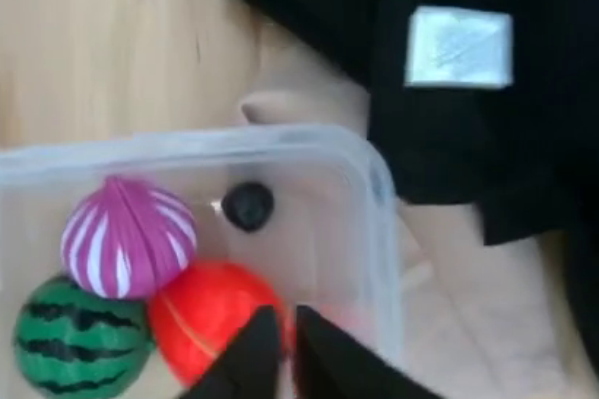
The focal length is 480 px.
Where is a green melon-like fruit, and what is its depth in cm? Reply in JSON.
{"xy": [79, 338], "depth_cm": 18.4}
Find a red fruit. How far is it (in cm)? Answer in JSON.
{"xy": [206, 316], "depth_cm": 18.7}
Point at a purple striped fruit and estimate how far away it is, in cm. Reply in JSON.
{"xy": [129, 237], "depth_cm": 17.2}
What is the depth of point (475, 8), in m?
0.170
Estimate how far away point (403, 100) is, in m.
0.167
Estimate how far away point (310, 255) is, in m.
0.237
